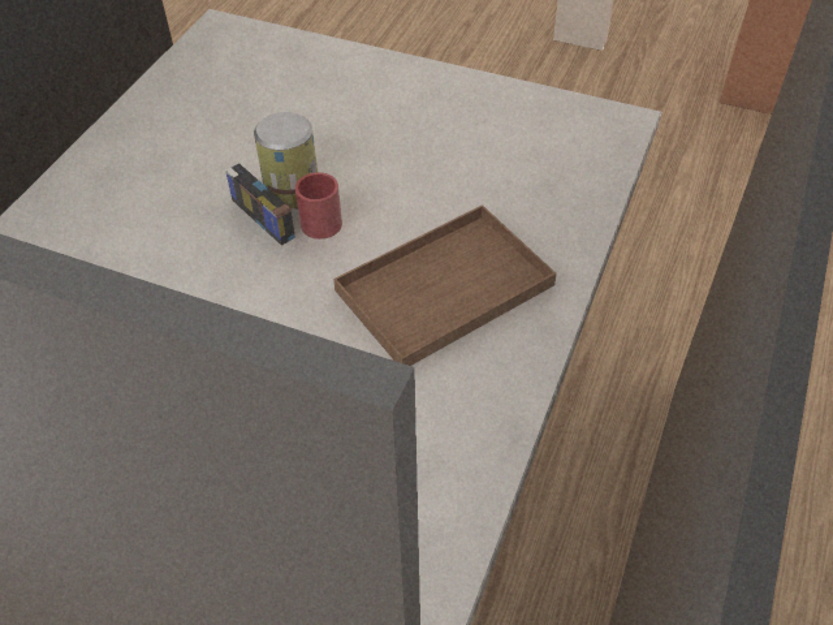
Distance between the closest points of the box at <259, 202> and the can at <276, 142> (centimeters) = 1.1
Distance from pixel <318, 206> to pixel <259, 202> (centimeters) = 7.8
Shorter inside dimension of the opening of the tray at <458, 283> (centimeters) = 14.3
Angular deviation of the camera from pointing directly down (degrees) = 40
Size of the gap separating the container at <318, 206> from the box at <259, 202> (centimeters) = 1.3
